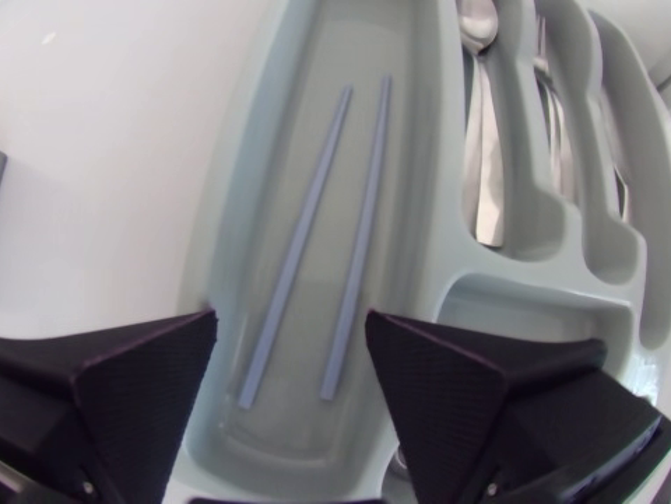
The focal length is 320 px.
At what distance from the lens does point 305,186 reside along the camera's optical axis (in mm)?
155

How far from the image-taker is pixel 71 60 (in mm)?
170

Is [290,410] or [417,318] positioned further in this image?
[290,410]

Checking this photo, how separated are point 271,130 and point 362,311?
0.095 metres

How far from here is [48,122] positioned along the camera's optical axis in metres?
0.159

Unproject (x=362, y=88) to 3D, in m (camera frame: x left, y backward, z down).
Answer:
(-0.018, -0.167, -0.093)

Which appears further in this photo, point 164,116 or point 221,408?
point 164,116

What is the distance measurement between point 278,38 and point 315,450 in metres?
0.192

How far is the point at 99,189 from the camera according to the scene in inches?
5.97

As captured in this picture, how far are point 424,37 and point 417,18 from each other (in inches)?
1.55

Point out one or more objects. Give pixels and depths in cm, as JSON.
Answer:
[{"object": "pale drawer tray", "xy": [259, 167], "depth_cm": 13.6}]

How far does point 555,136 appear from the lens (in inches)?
6.33

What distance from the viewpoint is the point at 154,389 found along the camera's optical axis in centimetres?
6.2

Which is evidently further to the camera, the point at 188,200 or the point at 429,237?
the point at 188,200

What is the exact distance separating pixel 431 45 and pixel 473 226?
3.73 inches

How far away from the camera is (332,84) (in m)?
0.166

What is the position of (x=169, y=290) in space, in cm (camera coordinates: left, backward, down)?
(8.3, -14.5, 2.0)

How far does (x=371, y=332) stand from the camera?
0.110 metres
